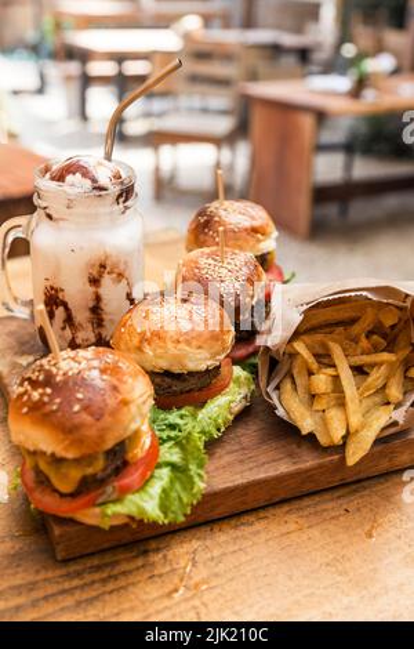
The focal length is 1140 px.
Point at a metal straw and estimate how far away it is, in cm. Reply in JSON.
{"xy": [131, 101], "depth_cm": 72.2}
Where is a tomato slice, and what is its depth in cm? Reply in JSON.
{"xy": [97, 495], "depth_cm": 61.1}
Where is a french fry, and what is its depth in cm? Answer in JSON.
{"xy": [348, 388], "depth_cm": 69.0}
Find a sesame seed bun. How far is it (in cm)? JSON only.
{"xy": [79, 403], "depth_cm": 59.9}
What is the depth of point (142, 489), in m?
0.63
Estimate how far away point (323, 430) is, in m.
0.69
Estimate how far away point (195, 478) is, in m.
0.64
